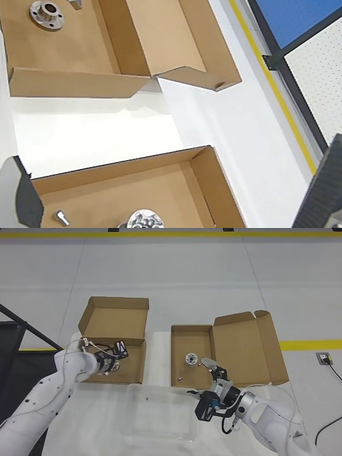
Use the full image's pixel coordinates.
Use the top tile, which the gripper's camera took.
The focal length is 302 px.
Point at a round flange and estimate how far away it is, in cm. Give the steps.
Pixel: (46, 14)
Endpoints: (31, 4), (62, 26)
Size in pixels = √((62 - 31)² + (26 - 4)²) = 38 px
Actual size ≈ 5.7 cm
Depth = focal length × actual size / size in pixels = 302 × 5.7 / 38 = 45.3 cm
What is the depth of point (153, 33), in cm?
57.6
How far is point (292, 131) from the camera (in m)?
2.128
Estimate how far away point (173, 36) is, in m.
0.618
